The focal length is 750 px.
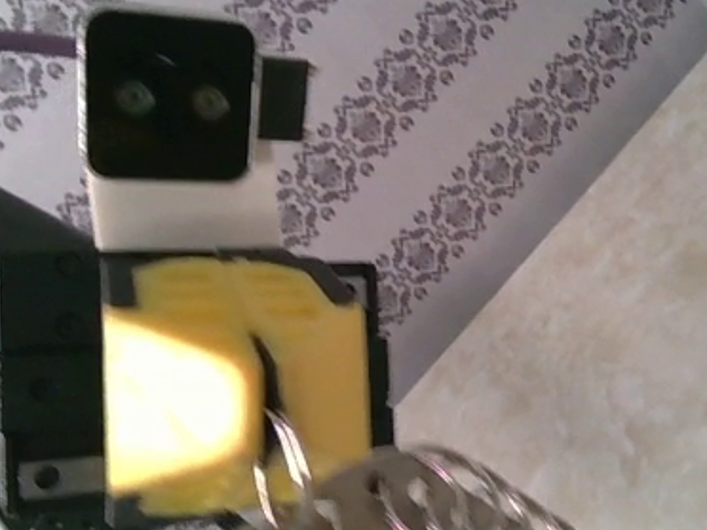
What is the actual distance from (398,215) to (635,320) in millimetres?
288

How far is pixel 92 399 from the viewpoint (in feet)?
0.63

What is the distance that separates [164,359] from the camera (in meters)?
0.13

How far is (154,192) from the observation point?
0.19 metres

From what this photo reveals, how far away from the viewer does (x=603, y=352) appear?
56.3 cm

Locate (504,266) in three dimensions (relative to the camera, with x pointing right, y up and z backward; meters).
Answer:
(0.163, -0.002, -0.801)

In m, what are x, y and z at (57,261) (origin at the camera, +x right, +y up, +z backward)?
(-0.073, 0.001, -0.189)

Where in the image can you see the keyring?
(445,487)

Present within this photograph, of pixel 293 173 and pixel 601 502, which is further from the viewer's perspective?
pixel 293 173

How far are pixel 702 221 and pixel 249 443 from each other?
53.7 centimetres

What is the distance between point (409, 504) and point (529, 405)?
49.2 centimetres

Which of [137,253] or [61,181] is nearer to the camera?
[137,253]

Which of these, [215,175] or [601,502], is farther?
[601,502]

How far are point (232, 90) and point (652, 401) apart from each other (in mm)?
400

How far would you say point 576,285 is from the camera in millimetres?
652

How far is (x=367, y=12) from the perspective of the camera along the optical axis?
2.356 ft

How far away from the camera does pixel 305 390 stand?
0.433ft

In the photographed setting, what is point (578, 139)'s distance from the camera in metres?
0.79
